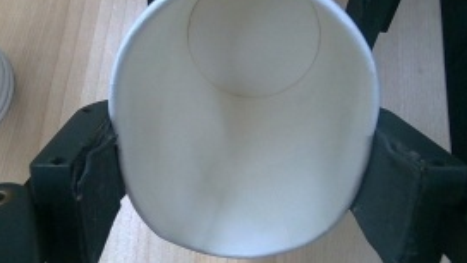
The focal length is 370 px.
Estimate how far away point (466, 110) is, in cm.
24.4
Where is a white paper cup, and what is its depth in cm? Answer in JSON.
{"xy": [244, 95], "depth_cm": 14.7}
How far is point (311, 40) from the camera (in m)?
0.126
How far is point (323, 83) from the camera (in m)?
0.118
